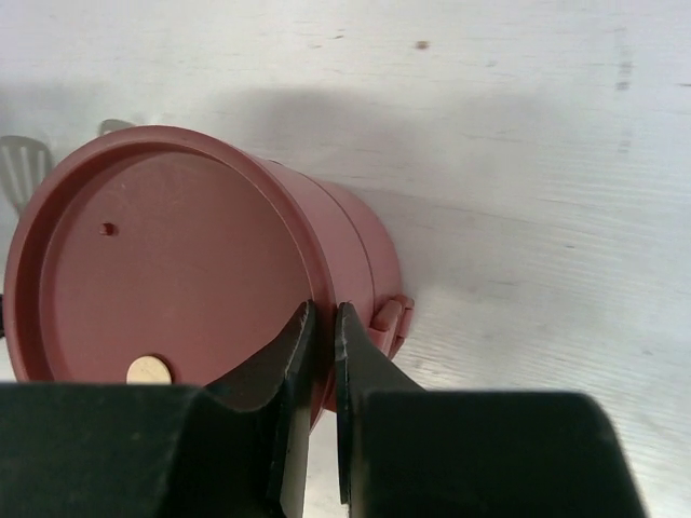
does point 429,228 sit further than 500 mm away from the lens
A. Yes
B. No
B
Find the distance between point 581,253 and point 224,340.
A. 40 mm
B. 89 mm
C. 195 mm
C
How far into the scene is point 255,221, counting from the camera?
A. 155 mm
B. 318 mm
A
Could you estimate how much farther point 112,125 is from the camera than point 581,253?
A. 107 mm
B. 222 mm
A
